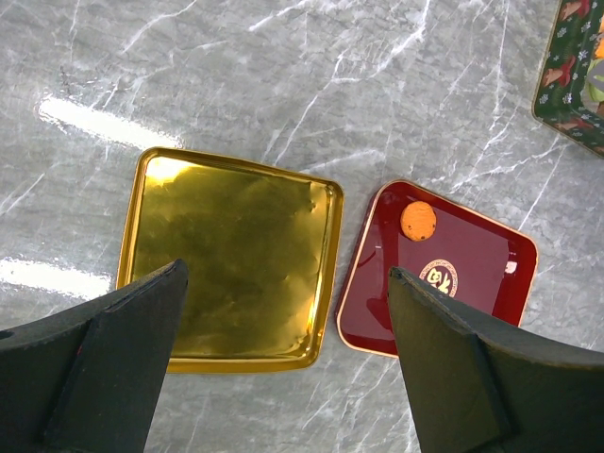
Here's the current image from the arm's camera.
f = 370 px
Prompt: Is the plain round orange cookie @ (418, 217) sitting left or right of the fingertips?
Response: right

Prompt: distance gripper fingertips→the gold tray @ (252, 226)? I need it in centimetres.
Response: 17.6

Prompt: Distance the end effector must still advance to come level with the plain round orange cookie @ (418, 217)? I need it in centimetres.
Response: 16.8

